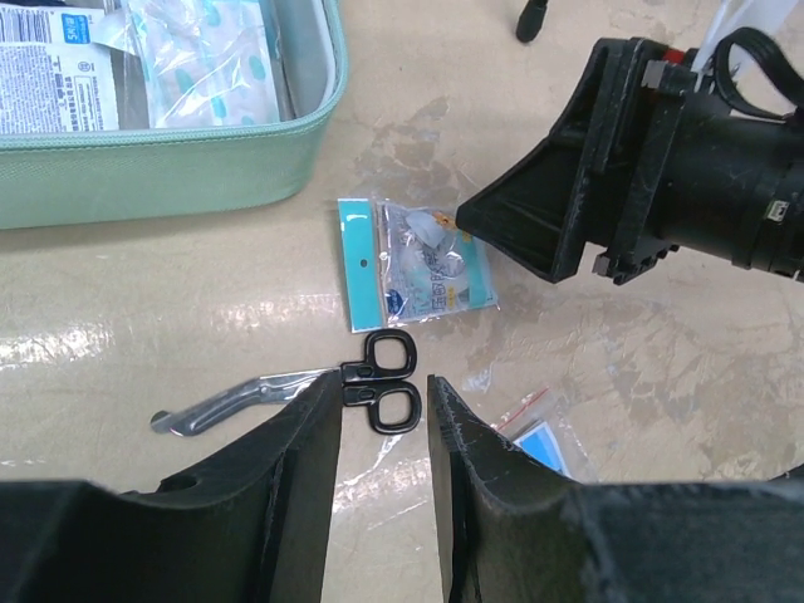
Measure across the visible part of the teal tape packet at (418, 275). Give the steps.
Physical span: about 7.3 cm
Edge pixels: (408, 209), (425, 319)
Span in pixels = sqrt((425 - 408)^2 + (319 - 209)^2) = 111 px
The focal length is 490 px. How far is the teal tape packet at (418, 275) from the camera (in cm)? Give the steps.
Distance from the camera = focal length * physical span / span in pixels = 490 * 7.3 / 111 = 32.2 cm
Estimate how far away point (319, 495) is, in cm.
10.6
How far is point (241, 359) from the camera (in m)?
0.265
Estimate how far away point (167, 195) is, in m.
0.234
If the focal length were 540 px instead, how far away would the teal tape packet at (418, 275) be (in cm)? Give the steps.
Distance from the camera = focal length * physical span / span in pixels = 540 * 7.3 / 111 = 35.5 cm
